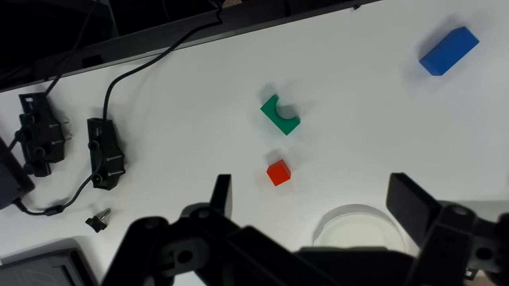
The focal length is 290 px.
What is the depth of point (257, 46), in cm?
45.3
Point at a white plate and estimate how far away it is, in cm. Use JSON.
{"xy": [360, 232], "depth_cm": 49.9}
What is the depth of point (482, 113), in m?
0.42
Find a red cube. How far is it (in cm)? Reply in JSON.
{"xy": [278, 173], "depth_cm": 47.4}
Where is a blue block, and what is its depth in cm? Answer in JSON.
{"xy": [449, 51], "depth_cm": 38.8}
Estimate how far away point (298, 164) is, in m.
0.49
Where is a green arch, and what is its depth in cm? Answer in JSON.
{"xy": [276, 118], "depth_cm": 45.4}
